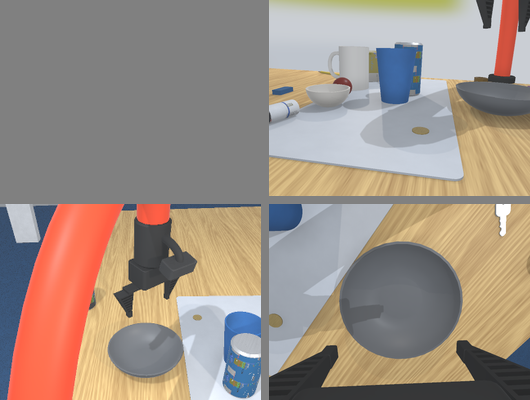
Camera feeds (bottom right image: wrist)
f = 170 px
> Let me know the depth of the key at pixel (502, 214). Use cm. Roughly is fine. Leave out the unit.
24
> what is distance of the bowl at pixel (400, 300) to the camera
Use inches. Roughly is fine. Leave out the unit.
11
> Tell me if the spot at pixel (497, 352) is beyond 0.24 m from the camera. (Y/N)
Y
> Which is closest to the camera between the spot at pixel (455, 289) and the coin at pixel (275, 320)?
spot at pixel (455, 289)
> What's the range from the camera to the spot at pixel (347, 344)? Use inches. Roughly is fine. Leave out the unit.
12
